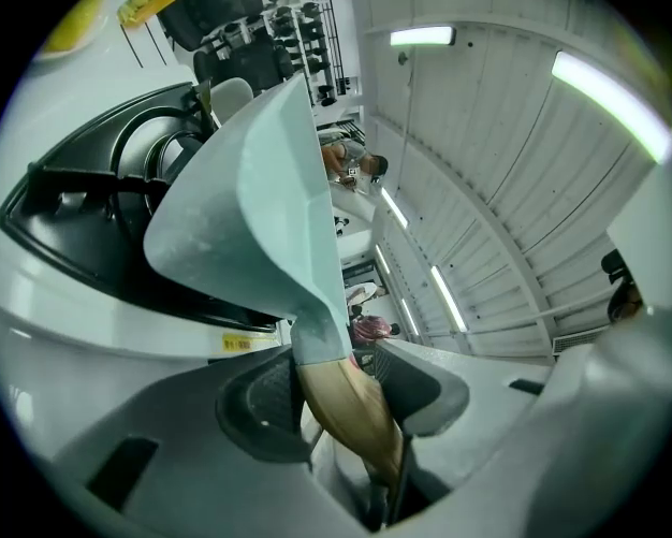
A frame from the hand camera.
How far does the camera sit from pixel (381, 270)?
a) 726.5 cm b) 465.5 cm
b)
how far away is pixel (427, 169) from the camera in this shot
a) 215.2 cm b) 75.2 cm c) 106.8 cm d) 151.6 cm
a)
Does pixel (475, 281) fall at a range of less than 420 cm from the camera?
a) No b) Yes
b)
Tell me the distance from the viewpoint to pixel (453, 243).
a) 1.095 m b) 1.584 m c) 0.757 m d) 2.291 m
d)
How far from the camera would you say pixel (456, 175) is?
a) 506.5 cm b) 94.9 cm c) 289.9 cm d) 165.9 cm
d)
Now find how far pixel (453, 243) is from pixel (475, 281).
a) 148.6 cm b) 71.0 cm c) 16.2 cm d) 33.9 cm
b)
